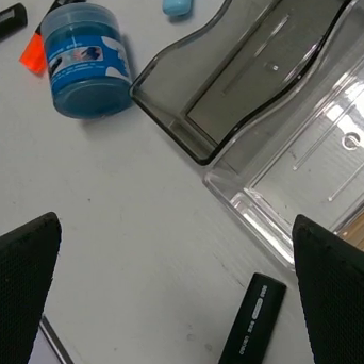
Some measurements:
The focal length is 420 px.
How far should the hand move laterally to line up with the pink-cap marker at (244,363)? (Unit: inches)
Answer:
1.6 to the right
